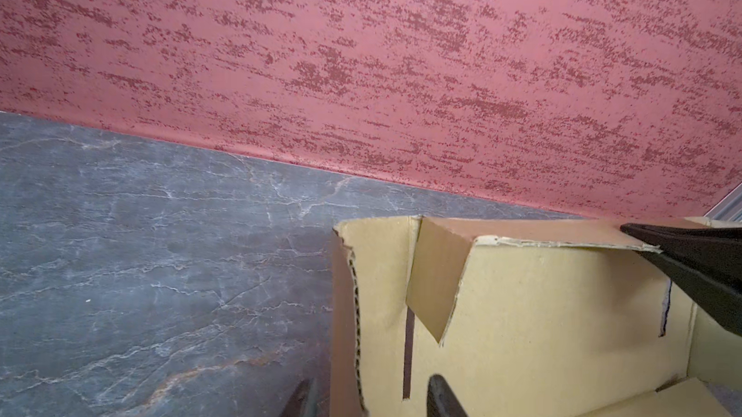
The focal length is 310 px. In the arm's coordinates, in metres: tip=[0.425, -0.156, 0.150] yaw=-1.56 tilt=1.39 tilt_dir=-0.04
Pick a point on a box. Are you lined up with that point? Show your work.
Box: at (574, 349)
Where the gripper would land, going straight down: below the image
Gap right in the image: about 0.164 m
Gap up in the image: about 0.073 m
Image right, in the arm's axes = (cos(yaw), sin(yaw)) = (cos(-1.56), sin(-1.56)) = (0.011, -1.000)
Image up, in the arm's axes = (-sin(yaw), cos(yaw)) = (1.000, 0.011)
Move = gap right * image right + gap up * image up = 0.164 * (0.011, -1.000) + 0.073 * (1.000, 0.011) = (0.075, -0.163) m
Goal = tip + move = (0.425, -0.156) + (0.075, -0.163) = (0.500, -0.319) m
Length of the move = sqrt(0.075^2 + (-0.163)^2) = 0.179 m
Lined up (within 0.02 m)? 0.179 >= 0.02, so no
